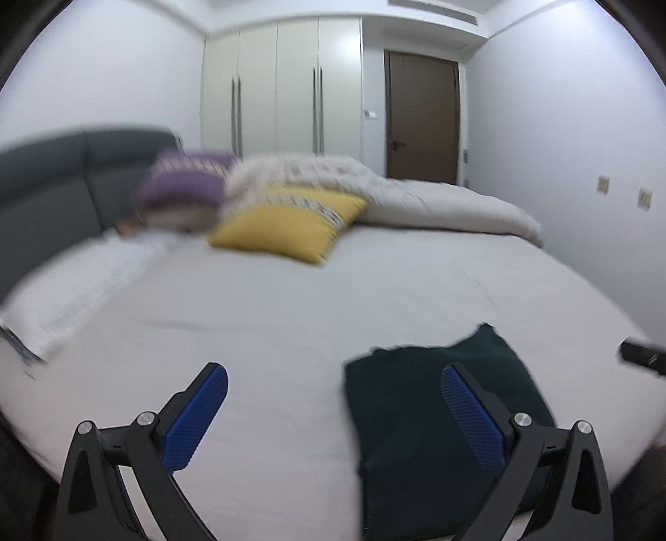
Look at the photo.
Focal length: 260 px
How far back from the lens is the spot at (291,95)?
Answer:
About 218.0 cm from the camera.
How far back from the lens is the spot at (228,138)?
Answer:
About 243.1 cm from the camera.
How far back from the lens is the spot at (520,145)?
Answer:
About 153.9 cm from the camera.
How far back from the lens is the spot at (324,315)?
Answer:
About 45.1 cm from the camera.
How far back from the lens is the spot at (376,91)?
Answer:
About 243.4 cm from the camera.
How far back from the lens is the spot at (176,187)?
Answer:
About 99.5 cm from the camera.
